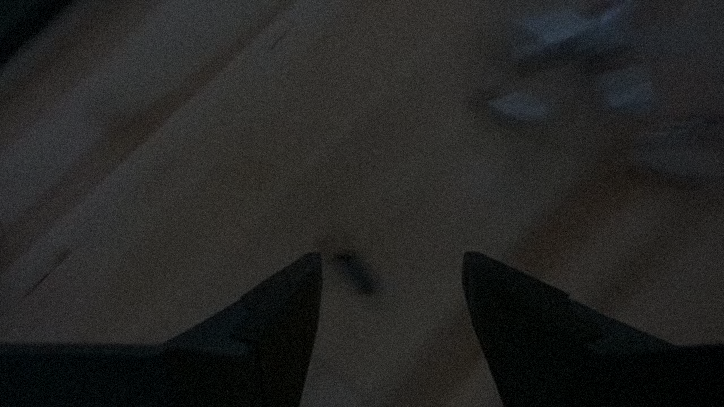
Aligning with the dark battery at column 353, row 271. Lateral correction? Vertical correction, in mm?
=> Left 18 millimetres; down 71 millimetres
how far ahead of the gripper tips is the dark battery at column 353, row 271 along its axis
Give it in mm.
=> 121 millimetres
